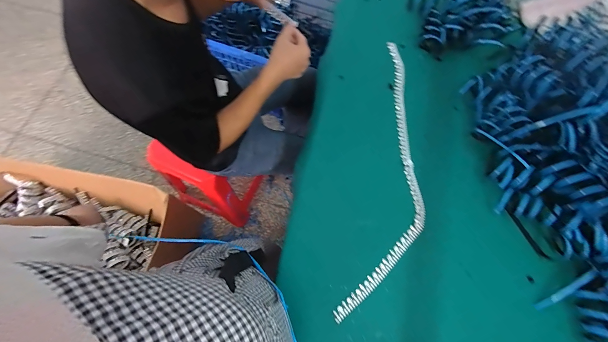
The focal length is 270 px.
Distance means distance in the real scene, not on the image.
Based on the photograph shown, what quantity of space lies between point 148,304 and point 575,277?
2.319ft

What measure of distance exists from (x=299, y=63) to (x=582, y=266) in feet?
2.258

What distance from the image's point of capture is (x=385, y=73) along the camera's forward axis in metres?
0.721

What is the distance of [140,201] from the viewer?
3.221 feet

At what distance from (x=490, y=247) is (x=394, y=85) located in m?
0.439

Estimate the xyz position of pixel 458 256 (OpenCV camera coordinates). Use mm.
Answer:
(336, 185, 590)

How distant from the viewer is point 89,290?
6.76 inches

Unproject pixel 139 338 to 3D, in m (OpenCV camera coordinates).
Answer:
(-0.100, 0.102, 0.167)

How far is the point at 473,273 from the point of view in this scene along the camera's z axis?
1.857ft

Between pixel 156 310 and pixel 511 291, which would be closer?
pixel 156 310

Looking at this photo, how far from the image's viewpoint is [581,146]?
20.71 inches

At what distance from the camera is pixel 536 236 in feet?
1.851

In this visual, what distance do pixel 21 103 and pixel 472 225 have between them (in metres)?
2.210

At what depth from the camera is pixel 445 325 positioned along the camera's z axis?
1.707ft

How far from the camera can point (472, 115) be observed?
2.149 feet

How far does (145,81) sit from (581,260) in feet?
2.779

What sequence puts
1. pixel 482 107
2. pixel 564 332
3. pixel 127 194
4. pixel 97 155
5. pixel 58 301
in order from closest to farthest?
pixel 58 301
pixel 564 332
pixel 482 107
pixel 127 194
pixel 97 155

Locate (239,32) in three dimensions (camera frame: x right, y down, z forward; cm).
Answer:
(-33.1, -71.9, 141.6)

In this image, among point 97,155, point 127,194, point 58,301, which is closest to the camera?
point 58,301

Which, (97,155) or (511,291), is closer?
(511,291)

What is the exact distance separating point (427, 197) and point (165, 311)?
646 mm

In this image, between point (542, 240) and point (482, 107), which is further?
point (482, 107)

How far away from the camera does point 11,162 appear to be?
105.6cm
